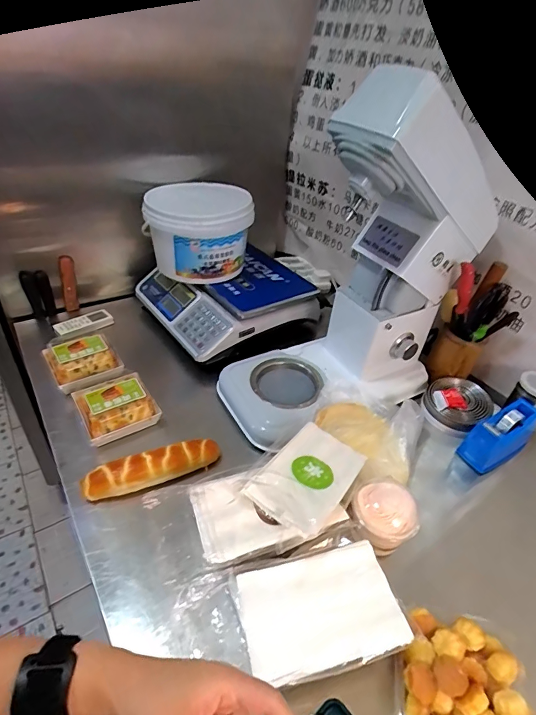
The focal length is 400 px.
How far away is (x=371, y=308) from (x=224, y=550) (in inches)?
18.07

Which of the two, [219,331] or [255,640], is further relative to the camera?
[219,331]

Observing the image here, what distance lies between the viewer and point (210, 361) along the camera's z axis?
0.82 metres

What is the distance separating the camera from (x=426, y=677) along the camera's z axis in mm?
420

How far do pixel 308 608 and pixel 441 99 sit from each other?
0.62m

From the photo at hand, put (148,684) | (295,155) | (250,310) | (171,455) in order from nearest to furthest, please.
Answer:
(148,684) → (171,455) → (250,310) → (295,155)

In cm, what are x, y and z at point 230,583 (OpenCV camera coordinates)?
(-4.3, 25.8, 45.7)

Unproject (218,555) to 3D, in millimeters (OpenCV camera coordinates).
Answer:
(-57, 229, 462)

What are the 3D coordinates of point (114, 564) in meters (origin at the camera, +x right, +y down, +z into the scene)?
(-0.203, 0.274, 0.530)

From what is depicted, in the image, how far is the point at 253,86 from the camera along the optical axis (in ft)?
3.48

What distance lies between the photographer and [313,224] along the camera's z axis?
111.5 cm

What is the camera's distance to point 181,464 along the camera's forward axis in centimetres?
62.2

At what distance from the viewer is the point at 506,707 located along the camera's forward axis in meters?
0.41

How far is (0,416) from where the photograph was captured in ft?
5.23

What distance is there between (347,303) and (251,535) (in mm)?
477

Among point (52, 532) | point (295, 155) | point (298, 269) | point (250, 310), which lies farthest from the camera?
point (52, 532)

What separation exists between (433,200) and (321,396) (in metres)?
0.36

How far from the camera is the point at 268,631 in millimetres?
429

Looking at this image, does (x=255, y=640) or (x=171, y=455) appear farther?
(x=171, y=455)

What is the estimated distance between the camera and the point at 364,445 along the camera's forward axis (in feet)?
2.26

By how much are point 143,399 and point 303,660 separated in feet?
1.45

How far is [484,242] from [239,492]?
0.59 metres
